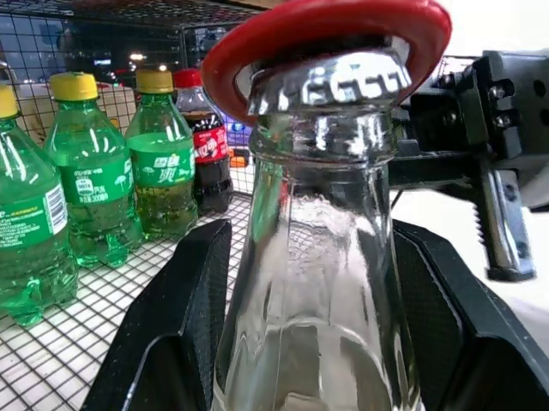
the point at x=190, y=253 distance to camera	7.8 centimetres
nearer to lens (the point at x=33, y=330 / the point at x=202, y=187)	the point at x=33, y=330
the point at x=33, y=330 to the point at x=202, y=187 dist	20.1 centimetres
